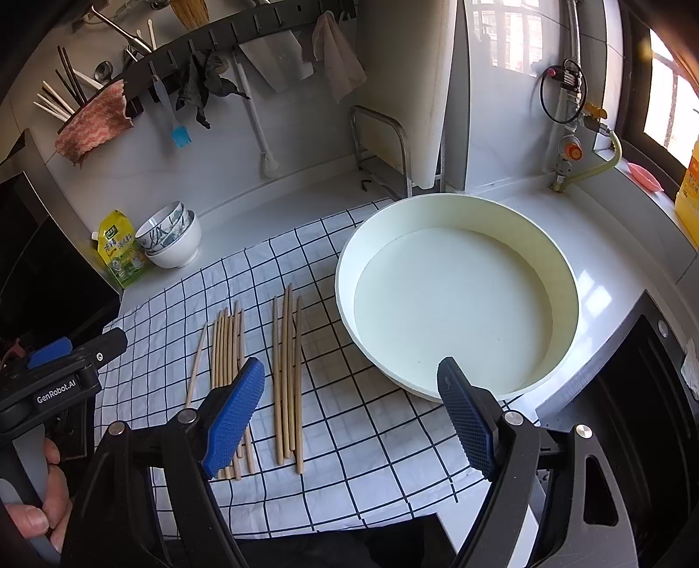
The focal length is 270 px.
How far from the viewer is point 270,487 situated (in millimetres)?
235

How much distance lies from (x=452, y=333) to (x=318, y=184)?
456mm

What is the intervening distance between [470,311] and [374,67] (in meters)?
0.436

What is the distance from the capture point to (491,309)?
29.8 centimetres

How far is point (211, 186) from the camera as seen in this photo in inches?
19.49

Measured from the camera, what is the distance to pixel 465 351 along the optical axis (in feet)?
0.900

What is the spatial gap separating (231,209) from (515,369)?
611 mm

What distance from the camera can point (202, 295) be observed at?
42.2 centimetres

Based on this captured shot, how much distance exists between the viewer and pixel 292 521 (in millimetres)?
206

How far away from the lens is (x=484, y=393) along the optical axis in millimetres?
83

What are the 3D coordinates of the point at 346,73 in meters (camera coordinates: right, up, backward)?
(-0.008, 0.379, -0.336)

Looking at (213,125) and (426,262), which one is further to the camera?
(213,125)

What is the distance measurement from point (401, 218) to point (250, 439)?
35.8 cm

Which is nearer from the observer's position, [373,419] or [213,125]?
[373,419]

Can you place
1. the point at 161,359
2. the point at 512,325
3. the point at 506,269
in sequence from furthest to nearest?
the point at 161,359 → the point at 506,269 → the point at 512,325

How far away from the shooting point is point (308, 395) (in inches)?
11.84

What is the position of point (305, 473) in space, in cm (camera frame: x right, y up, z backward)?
(-4.9, -19.1, -24.4)

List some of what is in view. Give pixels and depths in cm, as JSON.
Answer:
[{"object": "cream round basin", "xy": [563, 279], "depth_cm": 25.6}]
